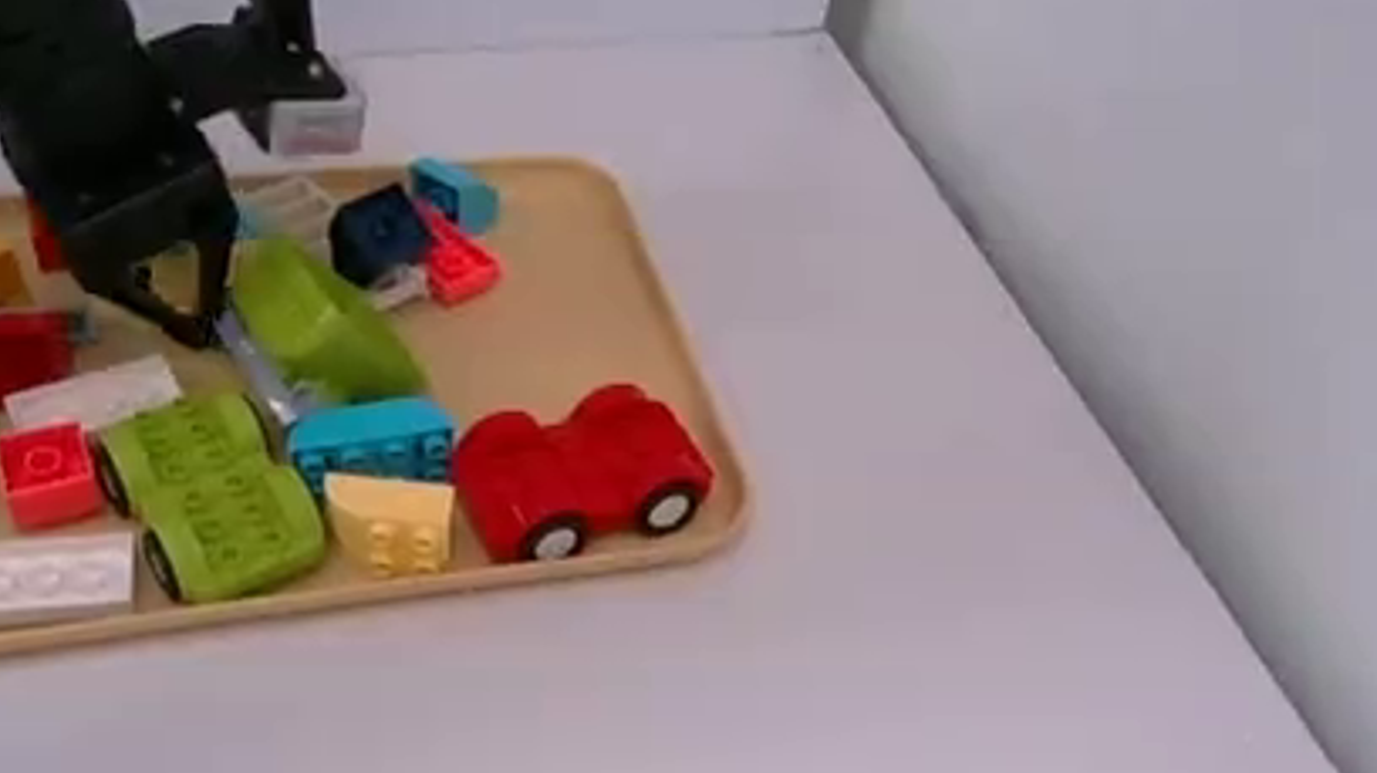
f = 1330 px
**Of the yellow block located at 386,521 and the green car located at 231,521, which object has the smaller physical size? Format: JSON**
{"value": "yellow block"}

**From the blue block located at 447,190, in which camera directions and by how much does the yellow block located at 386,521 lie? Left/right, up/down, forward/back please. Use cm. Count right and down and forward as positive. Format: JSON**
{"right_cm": -0.6, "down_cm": 16.1, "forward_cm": -14.1}

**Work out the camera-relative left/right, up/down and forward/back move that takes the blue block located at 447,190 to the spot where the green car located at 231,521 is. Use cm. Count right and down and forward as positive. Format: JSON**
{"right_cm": -6.2, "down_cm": 16.1, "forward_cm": -13.8}

